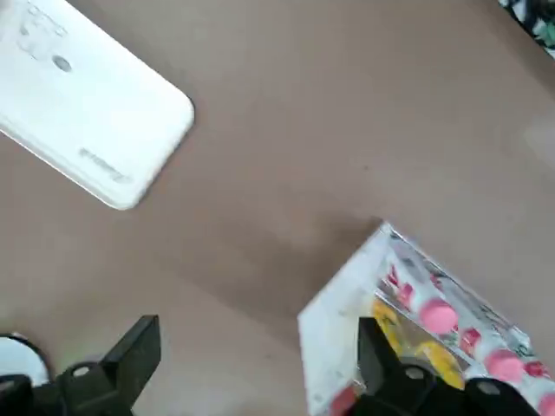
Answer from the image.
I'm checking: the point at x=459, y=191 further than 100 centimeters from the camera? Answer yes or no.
no
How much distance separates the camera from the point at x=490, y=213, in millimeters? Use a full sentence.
The estimated depth of the point at x=490, y=213 from the camera is 563 millimeters.
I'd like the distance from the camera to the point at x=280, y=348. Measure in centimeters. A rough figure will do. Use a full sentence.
In camera coordinates, the point at x=280, y=348 has a depth of 64 centimeters.
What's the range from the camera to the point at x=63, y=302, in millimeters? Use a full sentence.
From the viewpoint of this photo, the point at x=63, y=302 is 606 millimeters away.
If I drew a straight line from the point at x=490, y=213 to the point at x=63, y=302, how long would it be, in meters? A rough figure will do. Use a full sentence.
The segment joining the point at x=490, y=213 and the point at x=63, y=302 has a length of 0.77 meters.
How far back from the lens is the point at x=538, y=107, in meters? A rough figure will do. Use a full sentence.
Seen from the camera, the point at x=538, y=107 lies at a depth of 0.52 meters.
